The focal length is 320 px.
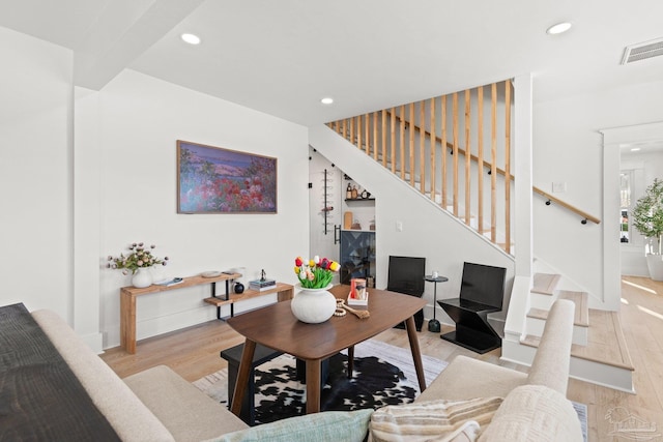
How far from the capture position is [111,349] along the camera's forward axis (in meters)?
2.93

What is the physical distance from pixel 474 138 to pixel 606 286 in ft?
7.65

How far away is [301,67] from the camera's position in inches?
119

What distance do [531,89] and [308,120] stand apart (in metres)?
2.77

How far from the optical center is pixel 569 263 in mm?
3941

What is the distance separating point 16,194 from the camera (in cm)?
242

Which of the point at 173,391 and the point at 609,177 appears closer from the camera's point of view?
the point at 173,391

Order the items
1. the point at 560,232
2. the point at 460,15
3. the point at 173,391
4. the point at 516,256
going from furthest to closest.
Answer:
the point at 560,232, the point at 516,256, the point at 460,15, the point at 173,391

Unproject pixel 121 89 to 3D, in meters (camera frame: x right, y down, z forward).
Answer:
(-1.97, -1.23, 3.03)

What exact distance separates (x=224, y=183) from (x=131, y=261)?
4.29 ft

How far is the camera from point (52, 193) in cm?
260

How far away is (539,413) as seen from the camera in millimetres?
721

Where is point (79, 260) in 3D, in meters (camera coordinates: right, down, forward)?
(-2.12, 0.33, 2.71)

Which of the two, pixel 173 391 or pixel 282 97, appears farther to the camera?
pixel 282 97

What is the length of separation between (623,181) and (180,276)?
301 inches

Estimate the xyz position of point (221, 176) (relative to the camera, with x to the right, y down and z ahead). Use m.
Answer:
(-1.29, -0.52, 3.78)

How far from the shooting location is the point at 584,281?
386 centimetres

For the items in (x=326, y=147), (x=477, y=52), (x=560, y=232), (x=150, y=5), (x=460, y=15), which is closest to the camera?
(x=150, y=5)

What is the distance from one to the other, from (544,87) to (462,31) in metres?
1.77

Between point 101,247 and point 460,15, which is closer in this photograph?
point 460,15

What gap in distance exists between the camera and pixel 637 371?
8.16 feet

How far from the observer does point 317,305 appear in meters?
1.78

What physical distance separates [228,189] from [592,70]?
3989mm
